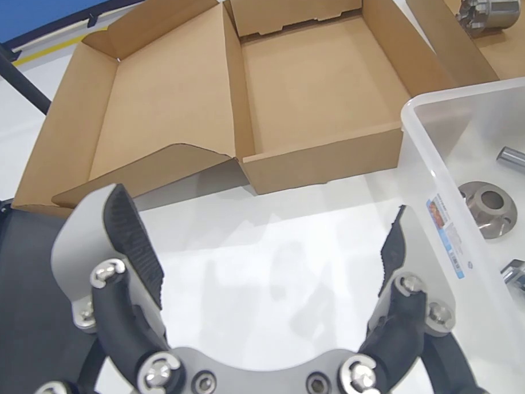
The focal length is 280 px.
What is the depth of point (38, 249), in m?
0.34
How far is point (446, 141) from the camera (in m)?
0.23
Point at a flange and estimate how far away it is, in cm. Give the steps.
Position in the image: (488, 207)
Edges: (478, 181), (506, 234)
Span in pixels = sqrt((506 - 478)^2 + (234 - 181)^2) = 60 px
Real span ≈ 5.1 cm
Distance from the camera = focal length * real span / span in pixels = 280 * 5.1 / 60 = 23.8 cm
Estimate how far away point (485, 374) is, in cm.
18.7
